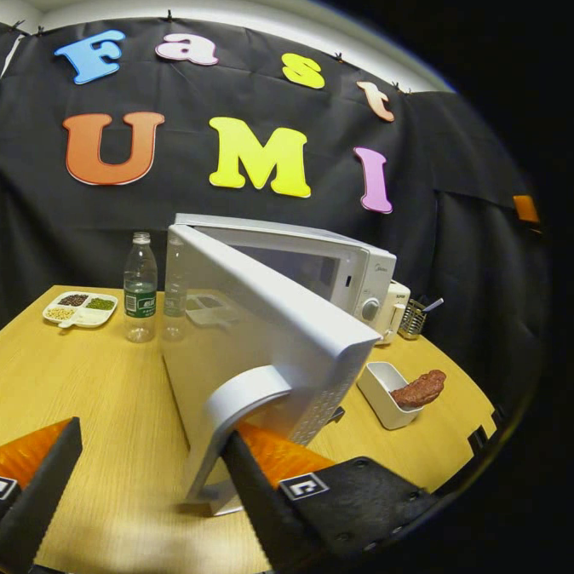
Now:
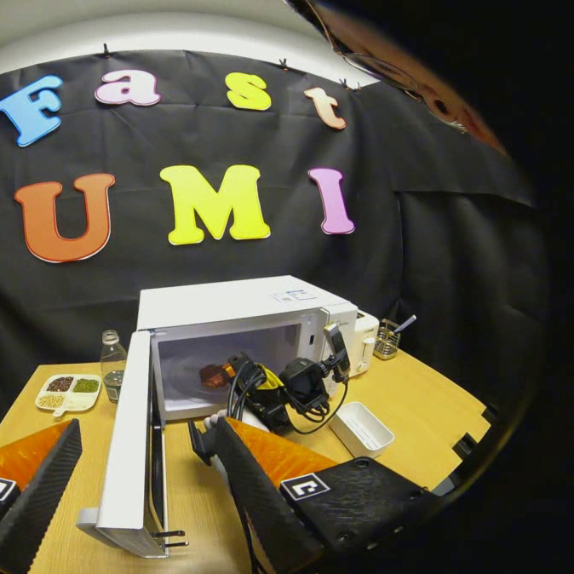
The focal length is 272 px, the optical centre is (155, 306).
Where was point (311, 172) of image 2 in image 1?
[356, 149]
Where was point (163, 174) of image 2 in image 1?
[212, 121]
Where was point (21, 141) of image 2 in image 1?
[78, 80]
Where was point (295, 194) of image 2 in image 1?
[339, 166]
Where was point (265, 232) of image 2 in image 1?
[305, 192]
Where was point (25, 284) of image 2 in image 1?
[58, 203]
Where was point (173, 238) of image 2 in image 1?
[214, 179]
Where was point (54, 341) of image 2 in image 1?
[74, 261]
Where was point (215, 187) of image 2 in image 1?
[262, 142]
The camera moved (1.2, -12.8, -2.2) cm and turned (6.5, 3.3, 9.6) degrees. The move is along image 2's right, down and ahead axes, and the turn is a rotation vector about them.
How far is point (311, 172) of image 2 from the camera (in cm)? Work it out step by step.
Match in image 1: (356, 149)
Lens distortion: too large to triangulate
Estimated depth ≈ 73.9 cm
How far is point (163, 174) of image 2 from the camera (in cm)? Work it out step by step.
Match in image 1: (212, 121)
Lens distortion: too large to triangulate
Estimated depth ≈ 73.5 cm
